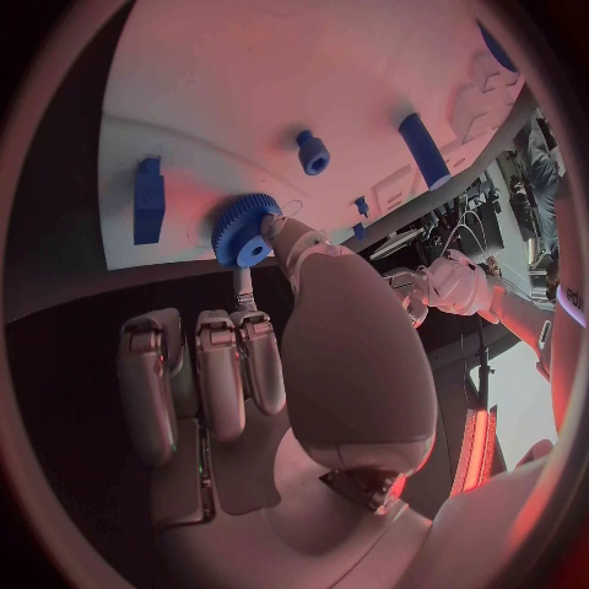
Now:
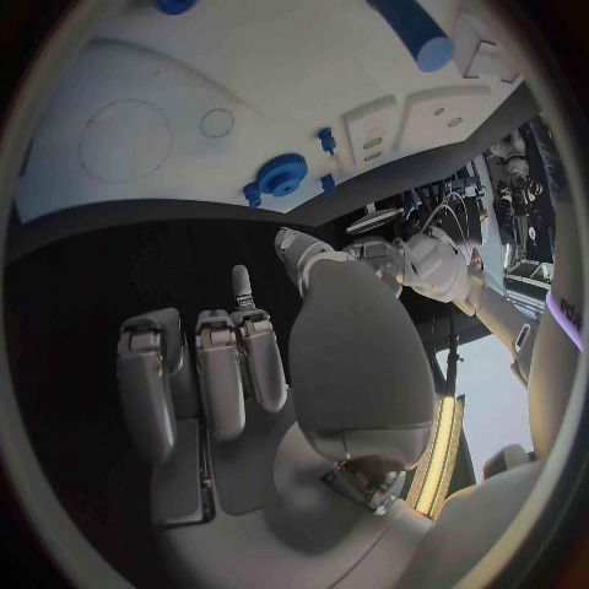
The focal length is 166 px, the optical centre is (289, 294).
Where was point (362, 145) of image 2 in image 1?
[386, 200]
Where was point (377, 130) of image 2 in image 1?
[398, 190]
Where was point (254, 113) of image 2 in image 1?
[314, 199]
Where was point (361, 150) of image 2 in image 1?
[385, 204]
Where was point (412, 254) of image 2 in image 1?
[434, 279]
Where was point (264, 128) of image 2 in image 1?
[318, 206]
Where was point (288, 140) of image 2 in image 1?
[333, 209]
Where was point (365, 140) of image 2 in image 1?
[388, 197]
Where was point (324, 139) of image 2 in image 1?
[360, 206]
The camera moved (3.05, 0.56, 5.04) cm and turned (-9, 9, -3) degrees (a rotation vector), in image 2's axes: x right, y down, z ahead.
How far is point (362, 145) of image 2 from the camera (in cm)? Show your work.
Same point in image 1: (386, 200)
Lens distortion: too large to triangulate
Depth: about 15.1 cm
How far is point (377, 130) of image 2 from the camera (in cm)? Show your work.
Same point in image 1: (398, 190)
Lens distortion: too large to triangulate
Depth: about 12.6 cm
